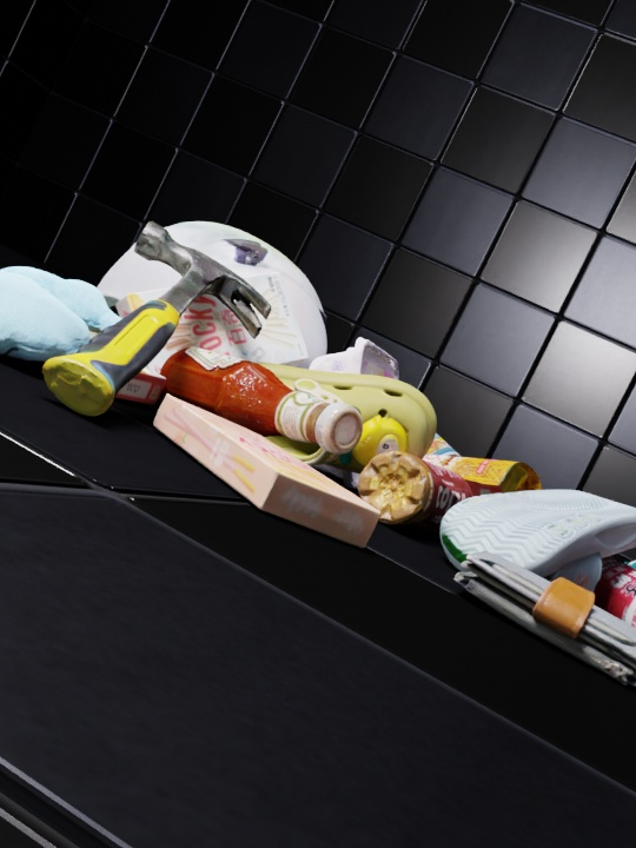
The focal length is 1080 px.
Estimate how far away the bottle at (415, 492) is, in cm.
90.7
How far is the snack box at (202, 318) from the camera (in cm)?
92.7
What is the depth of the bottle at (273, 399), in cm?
80.3
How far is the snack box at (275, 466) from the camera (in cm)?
68.2
